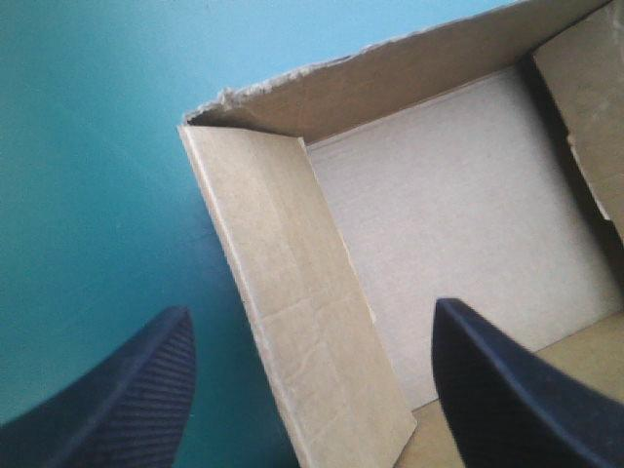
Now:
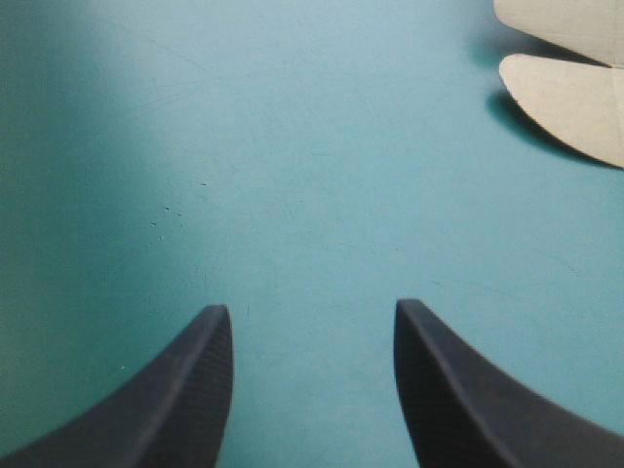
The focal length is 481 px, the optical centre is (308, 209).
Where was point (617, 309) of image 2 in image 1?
out of view
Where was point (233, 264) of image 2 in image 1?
out of view
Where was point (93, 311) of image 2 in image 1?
out of view
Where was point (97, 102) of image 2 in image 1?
[51, 279]
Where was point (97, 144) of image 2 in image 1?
[58, 354]
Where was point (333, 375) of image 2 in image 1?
out of view
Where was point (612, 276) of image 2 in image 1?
out of view
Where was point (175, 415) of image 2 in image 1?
on the gripper
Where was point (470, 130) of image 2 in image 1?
hidden
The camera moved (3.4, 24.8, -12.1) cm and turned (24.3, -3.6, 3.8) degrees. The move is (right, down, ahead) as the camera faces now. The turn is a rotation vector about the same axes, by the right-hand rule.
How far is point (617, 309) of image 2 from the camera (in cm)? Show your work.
Match in image 1: out of view, so can't triangulate
Depth ≈ 27.5 cm
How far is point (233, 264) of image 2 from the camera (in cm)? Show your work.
Match in image 1: out of view, so can't triangulate
Depth ≈ 29.2 cm
